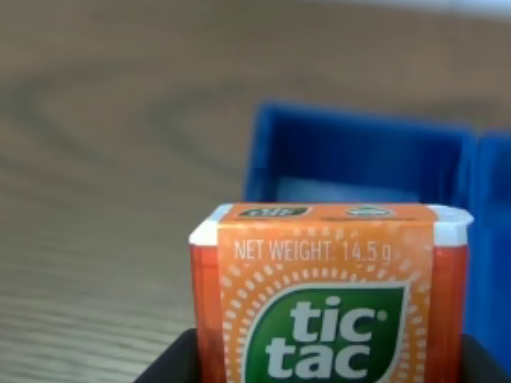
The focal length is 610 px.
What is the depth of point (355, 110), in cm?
36.1
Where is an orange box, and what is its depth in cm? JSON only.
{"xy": [327, 280], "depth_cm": 7.5}
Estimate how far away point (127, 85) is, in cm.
36.1
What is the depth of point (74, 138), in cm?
34.7
